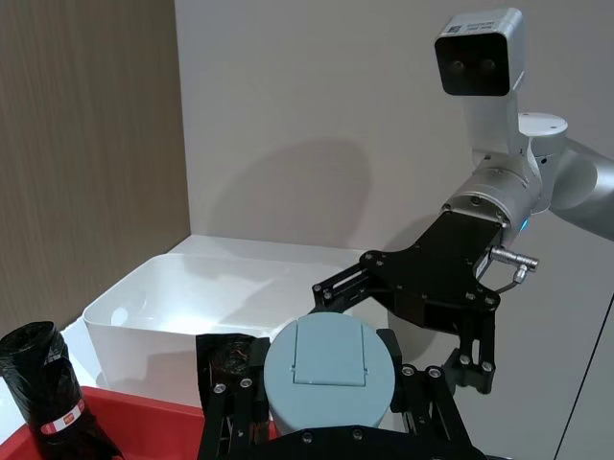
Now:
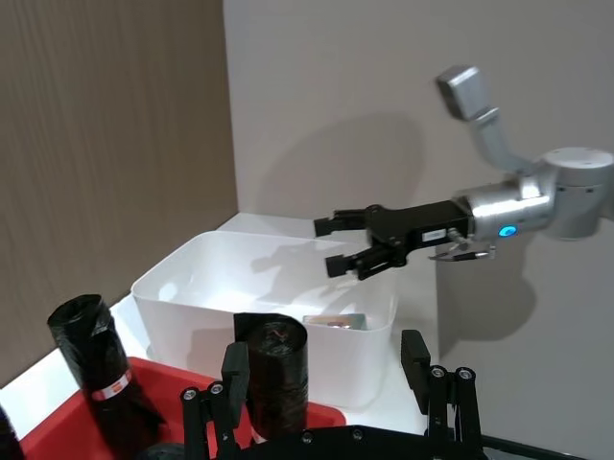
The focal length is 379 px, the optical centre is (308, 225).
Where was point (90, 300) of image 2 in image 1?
[41, 327]
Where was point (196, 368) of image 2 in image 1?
[152, 394]
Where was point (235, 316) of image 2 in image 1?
[197, 338]
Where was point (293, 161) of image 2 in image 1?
[246, 183]
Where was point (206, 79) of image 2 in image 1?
[159, 100]
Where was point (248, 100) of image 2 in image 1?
[202, 122]
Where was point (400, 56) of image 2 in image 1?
[348, 85]
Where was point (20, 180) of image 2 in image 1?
out of view
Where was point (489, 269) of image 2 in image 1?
hidden
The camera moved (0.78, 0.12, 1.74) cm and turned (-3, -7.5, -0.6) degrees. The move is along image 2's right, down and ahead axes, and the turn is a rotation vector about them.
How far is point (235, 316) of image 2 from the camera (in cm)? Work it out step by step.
In image 1: (197, 338)
Lens distortion: small
Corrected for the turn = (197, 338) rotated by (3, 7.5, 0.6) degrees = (249, 313)
Parallax in x = 249 - 235 = 14 px
Pixels from centre = 249 - 308 = -59 px
Depth = (focal length · move right - pixels from centre · move ahead) / parallax = (379 · 0.78 - (-59) · 1.74) / 14 = (295.62 - (-102.66)) / 14 = 398.28 / 14 = 28.4 cm
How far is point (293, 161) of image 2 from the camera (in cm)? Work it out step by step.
In image 1: (246, 183)
Lens distortion: small
Corrected for the turn = (246, 183) rotated by (3, 7.5, 0.6) degrees = (296, 163)
Parallax in x = 296 - 293 = 3 px, too small to triangulate
Depth by eye ≈ 91.3 cm
